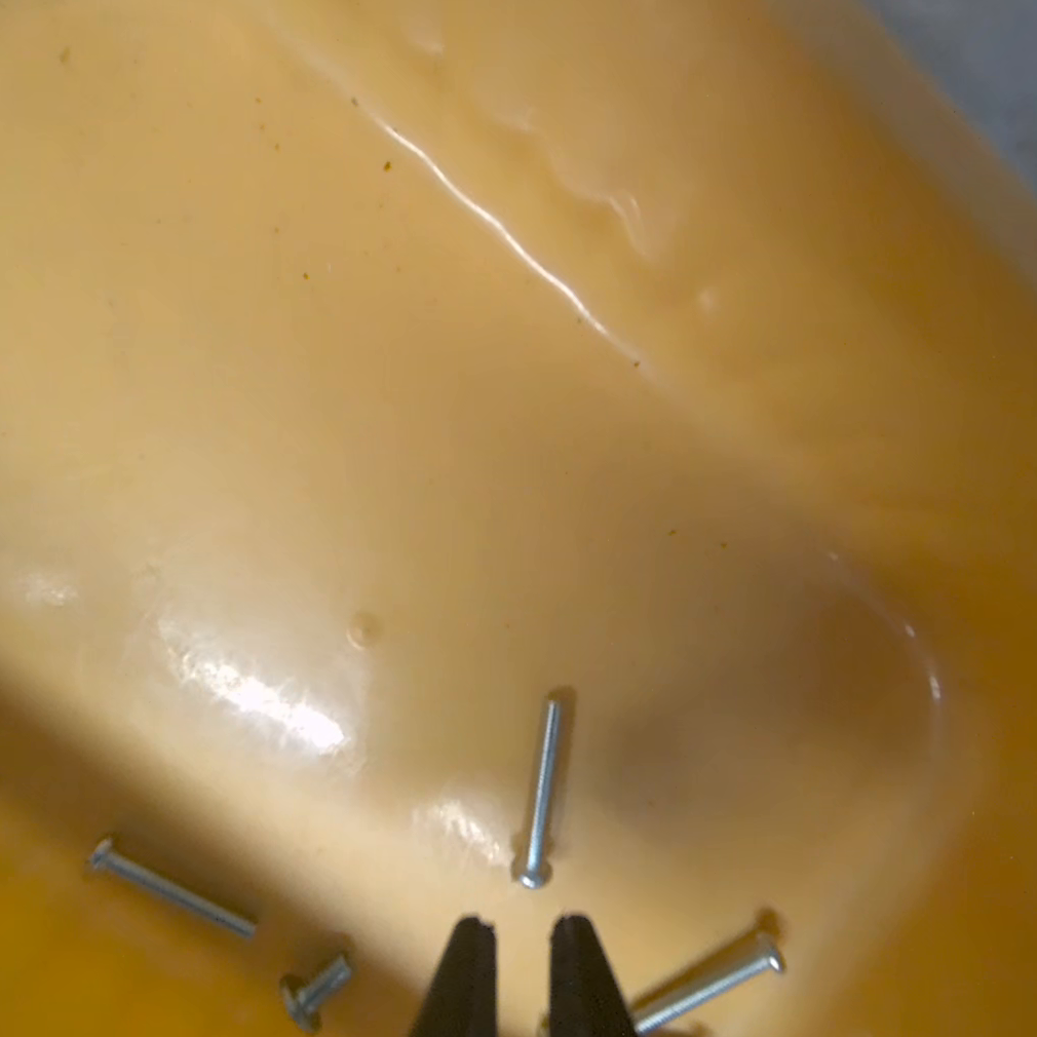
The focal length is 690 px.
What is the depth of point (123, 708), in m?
0.126
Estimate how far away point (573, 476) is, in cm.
12.2
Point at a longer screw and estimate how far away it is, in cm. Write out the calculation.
Position in the image: (108, 861)
Edges: (93, 851), (256, 922)
Size in pixels = √((256 − 93)² + (922 − 851)²) = 178 px
Real size ≈ 3.2 cm
Distance = focal length × real size / size in pixels = 690 × 3.2 / 178 = 12.4 cm
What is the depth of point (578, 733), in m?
0.129
